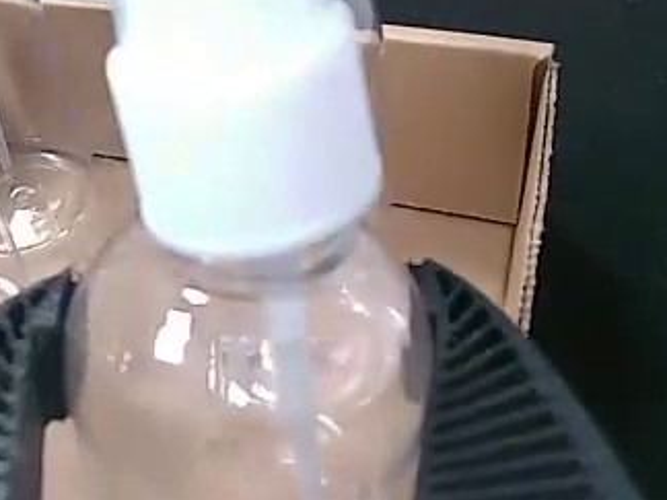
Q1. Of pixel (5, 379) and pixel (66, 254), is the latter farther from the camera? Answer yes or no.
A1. yes

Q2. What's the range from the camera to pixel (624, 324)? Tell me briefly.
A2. Pixel (624, 324) sits about 204 millimetres away.

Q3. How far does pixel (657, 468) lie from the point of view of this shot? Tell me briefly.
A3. About 184 millimetres from the camera.

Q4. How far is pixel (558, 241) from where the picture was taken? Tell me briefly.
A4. That's 219 millimetres.

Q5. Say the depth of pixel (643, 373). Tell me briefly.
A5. Estimated at 197 millimetres.

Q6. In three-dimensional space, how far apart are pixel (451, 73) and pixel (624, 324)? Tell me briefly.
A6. It comes to 62 millimetres.

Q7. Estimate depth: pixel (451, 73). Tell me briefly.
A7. About 196 millimetres from the camera.

